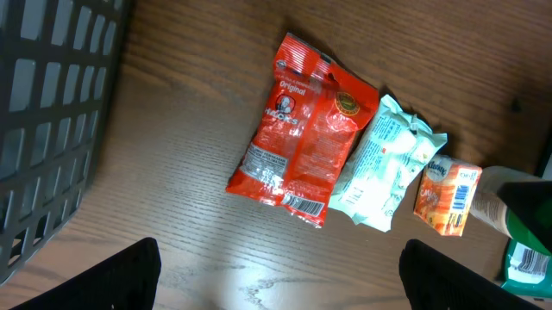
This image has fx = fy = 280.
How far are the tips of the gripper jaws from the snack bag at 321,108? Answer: 18.5 centimetres
